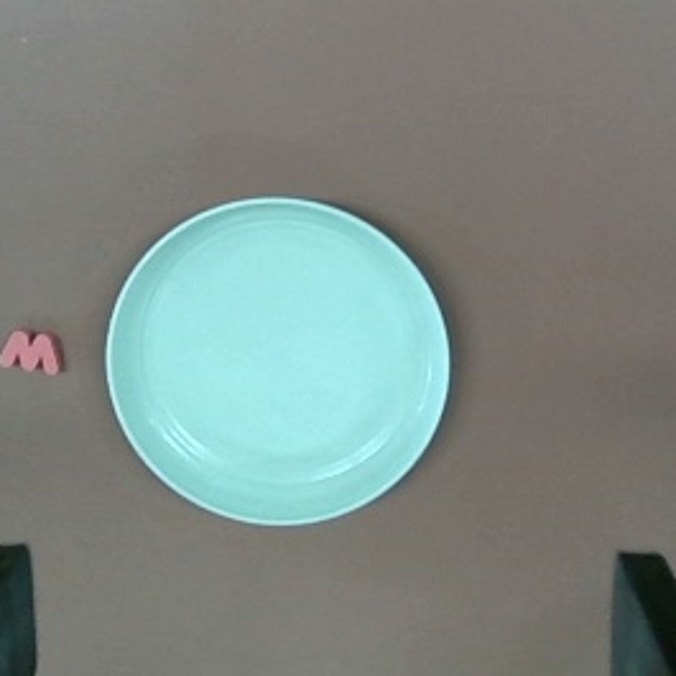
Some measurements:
At what distance from the camera does the blue plate appear? Roughly is fine. Answer: 59 cm
Can the hand, opened 10 cm, get around the blue plate? Answer: no
